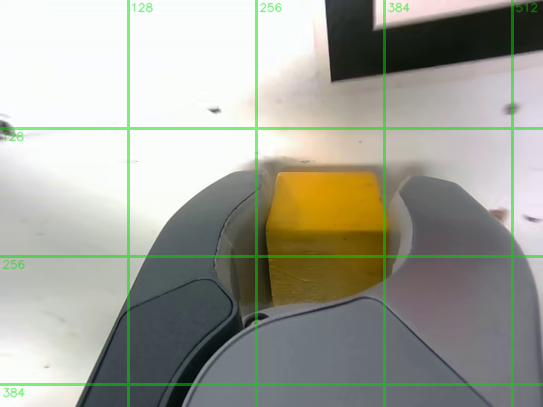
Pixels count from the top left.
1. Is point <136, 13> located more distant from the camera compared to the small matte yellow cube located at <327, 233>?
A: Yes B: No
A
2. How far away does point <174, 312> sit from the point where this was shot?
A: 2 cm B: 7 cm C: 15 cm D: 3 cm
B
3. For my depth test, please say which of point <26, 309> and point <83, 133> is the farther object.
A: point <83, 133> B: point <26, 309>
B
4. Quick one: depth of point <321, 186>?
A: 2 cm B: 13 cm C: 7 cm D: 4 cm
B
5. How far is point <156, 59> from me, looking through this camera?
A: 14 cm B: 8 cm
A
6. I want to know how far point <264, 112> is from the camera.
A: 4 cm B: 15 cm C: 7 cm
B
